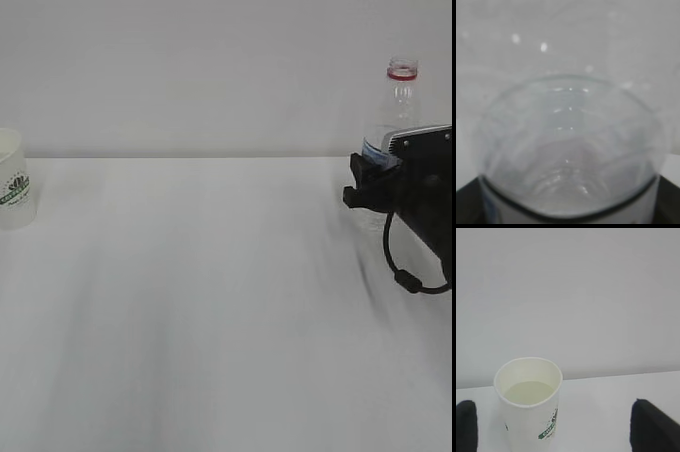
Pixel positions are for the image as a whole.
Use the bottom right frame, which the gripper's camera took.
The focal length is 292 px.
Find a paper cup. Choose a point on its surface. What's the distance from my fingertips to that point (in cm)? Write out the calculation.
Where the fingertips would meet: pixel (553, 421), depth ≈ 12.0 cm
Paper cup: pixel (529, 411), depth ≈ 30.5 cm
Ahead = object depth − fingertip depth = 30.5 − 12.0 = 18.5 cm
Right of the fingertips ≈ -2.2 cm
Down from the fingertips ≈ 3.8 cm
Straight-line distance = √(ahead² + right² + down²) = √(18.5² + (-2.2)² + 3.8²) = 19.0 cm
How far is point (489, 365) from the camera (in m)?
0.514
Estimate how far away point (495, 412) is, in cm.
45.8
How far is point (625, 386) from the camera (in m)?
0.508
